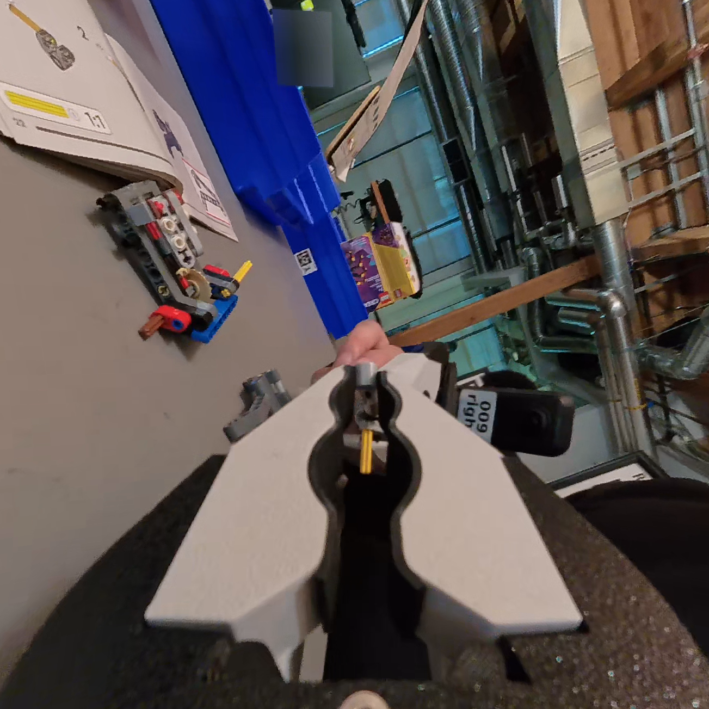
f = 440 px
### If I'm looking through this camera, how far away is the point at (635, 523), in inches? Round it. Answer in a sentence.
Relative to the camera, the point at (635, 523) sits at a depth of 12 in.

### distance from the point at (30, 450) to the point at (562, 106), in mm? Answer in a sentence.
The distance of the point at (30, 450) from the point at (562, 106) is about 4225 mm.

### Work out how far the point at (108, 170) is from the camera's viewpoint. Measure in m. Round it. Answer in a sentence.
The point at (108, 170) appears at a camera distance of 0.22 m.

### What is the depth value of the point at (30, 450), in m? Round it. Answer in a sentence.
The point at (30, 450) lies at roughly 0.12 m from the camera.

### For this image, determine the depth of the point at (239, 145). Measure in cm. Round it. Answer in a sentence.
The point at (239, 145) sits 49 cm from the camera.

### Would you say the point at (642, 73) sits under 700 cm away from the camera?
Yes

